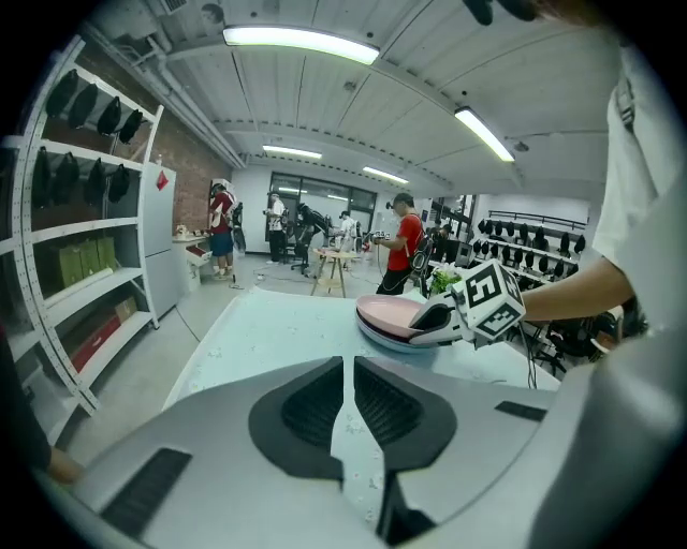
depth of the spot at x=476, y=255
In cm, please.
286.0 cm
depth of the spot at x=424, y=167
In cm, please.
328.1 cm
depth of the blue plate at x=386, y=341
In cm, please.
31.7 cm
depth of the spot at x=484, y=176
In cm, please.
264.0 cm
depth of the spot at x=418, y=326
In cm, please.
29.9 cm
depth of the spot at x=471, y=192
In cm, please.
335.5 cm
